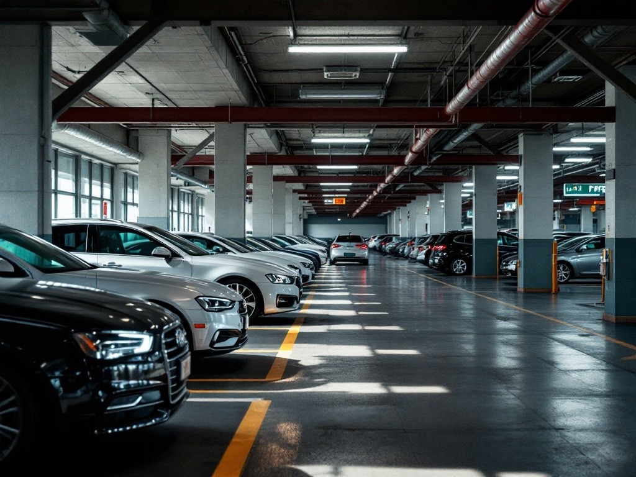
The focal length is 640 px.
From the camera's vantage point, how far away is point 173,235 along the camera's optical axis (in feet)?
32.8

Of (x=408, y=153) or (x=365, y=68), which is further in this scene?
(x=408, y=153)

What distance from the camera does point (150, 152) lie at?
72.8 ft

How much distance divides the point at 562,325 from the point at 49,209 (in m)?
7.99

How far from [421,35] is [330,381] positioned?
8.24m

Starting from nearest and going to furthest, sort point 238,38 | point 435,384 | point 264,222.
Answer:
1. point 435,384
2. point 238,38
3. point 264,222

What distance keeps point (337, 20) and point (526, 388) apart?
548 centimetres

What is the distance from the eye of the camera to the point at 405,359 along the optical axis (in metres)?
7.40

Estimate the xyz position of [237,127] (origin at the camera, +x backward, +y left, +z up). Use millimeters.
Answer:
(-18250, 2278, 3140)

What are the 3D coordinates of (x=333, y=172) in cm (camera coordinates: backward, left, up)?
(-3784, -89, 388)

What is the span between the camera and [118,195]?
31094mm

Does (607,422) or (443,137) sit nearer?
(607,422)

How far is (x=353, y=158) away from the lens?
25.2 meters

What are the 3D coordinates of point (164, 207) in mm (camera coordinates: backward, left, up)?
(-21703, 5178, 1056)

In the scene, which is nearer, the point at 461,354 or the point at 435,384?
the point at 435,384

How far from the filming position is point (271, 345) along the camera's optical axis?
8391mm

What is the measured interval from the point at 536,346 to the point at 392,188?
31.9m

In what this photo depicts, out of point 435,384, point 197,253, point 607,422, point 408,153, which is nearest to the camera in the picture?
point 607,422

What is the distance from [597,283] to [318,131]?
10360mm

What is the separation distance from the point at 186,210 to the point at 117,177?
14.5 metres

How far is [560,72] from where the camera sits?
14258 mm

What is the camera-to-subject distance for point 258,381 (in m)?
6.30

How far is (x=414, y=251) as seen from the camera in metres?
32.4
